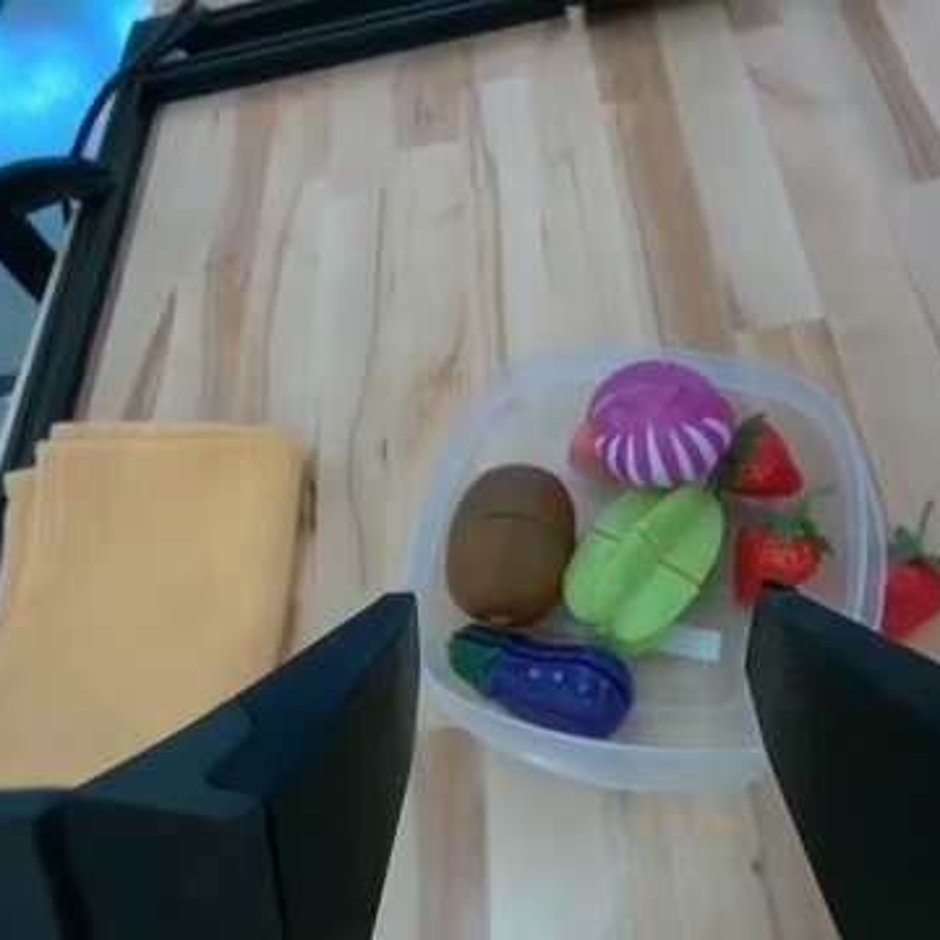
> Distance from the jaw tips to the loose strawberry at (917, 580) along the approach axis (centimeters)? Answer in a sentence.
Along the tool axis, the loose strawberry at (917, 580) sits beyond the tool tip by 17.8 centimeters.
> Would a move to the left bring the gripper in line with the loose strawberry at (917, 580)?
no
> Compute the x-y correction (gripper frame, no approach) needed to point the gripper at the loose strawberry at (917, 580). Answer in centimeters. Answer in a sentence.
The alignment correction needed for the loose strawberry at (917, 580) in the end effector's frame is 14.0 centimeters to the right and 8.3 centimeters down.
